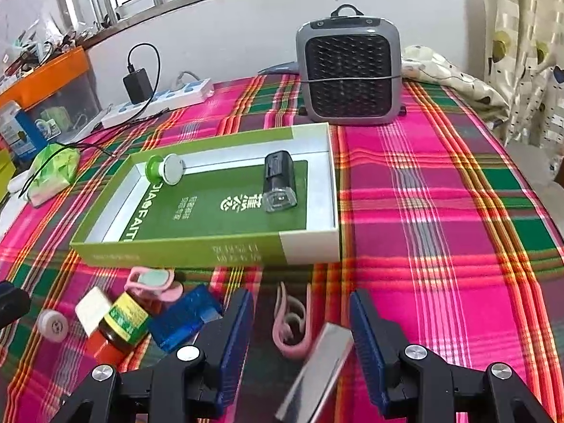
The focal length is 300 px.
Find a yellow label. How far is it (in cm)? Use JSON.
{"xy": [121, 323], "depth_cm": 16.0}
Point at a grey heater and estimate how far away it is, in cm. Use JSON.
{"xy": [346, 78], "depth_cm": 28.9}
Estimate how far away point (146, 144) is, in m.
0.398
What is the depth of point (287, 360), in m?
0.162
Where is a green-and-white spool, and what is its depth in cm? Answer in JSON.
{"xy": [166, 168], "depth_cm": 28.9}
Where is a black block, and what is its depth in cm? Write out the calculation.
Position in the image: (280, 181)
Edges: (264, 182), (294, 179)
Size in pixels = sqrt((294 - 264)^2 + (182 - 179)^2) = 30 px
Physical size: about 2.6 cm
Depth = focal length * physical size / size in pixels = 300 * 2.6 / 30 = 26.0 cm
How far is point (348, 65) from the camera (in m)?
0.283
